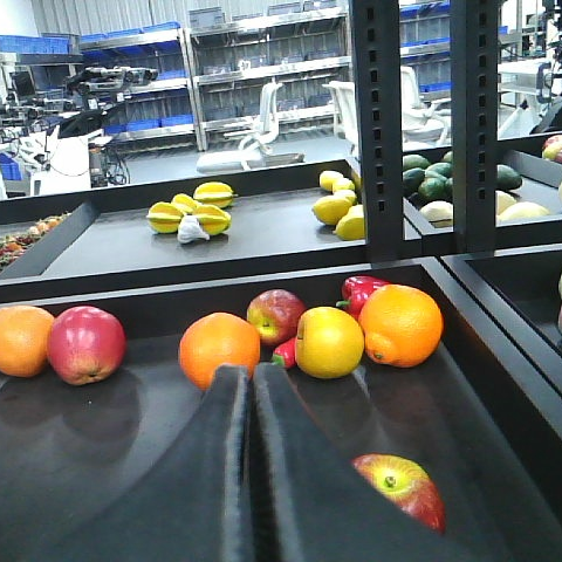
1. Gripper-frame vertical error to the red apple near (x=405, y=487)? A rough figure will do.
21 cm down.
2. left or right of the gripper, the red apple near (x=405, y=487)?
Right.
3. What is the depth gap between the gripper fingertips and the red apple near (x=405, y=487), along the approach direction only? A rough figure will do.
21 cm.
